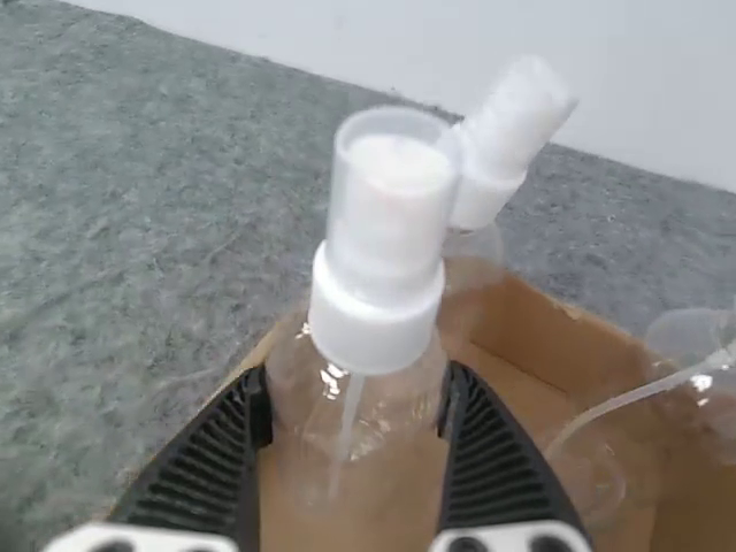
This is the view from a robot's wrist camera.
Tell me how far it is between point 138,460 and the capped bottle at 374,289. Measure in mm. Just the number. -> 161
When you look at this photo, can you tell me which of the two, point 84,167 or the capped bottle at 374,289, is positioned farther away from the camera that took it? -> point 84,167
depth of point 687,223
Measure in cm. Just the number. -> 31.5
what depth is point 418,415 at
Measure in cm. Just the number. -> 11.9
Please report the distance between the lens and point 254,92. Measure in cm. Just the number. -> 34.4
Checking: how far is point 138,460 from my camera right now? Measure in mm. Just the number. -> 193
